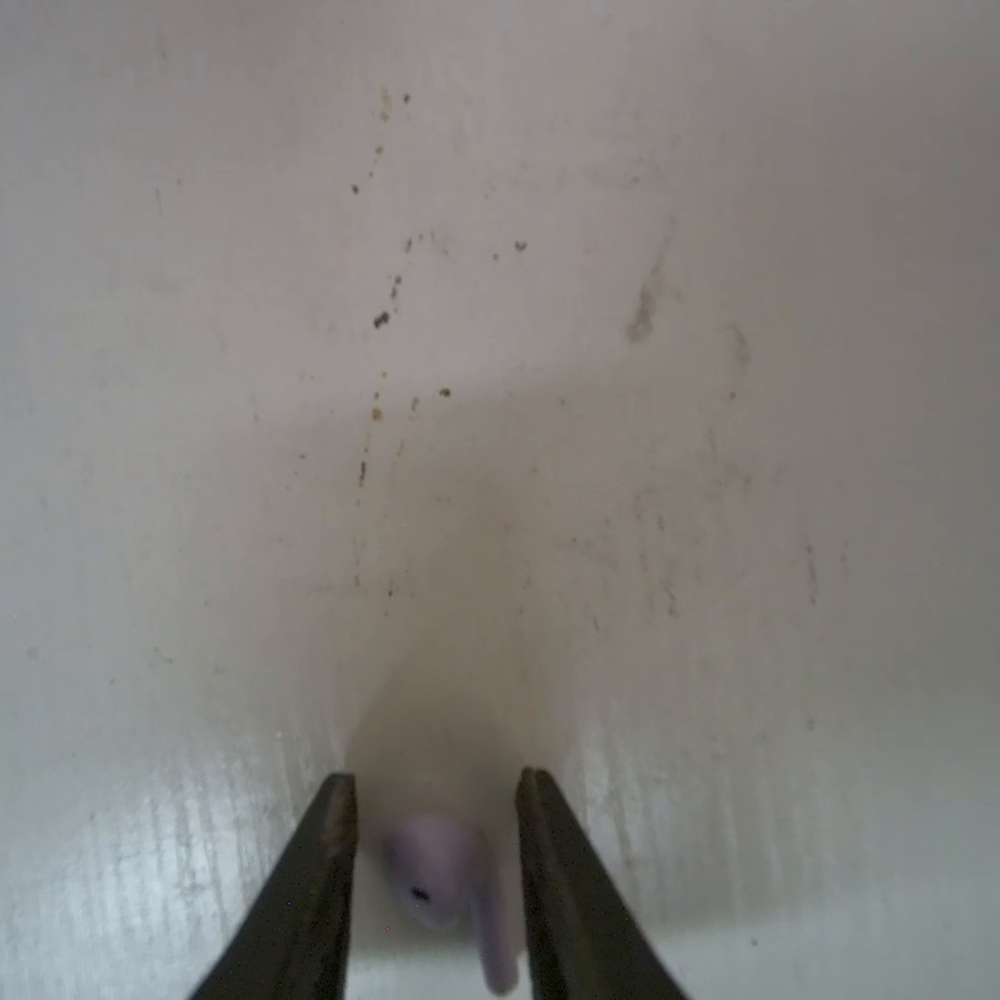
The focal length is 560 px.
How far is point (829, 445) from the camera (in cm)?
10.2
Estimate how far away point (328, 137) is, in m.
0.10
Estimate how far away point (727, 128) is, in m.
0.10
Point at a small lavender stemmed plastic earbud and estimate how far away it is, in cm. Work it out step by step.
Position in the image: (437, 856)
Opposite edges: (396, 824), (508, 937)
Apparent span = sqrt((508 - 396)**2 + (937 - 824)**2) = 159 px
Physical span ~ 2.8 cm
Distance = focal length * physical span / apparent span = 560 * 2.8 / 159 = 9.9 cm
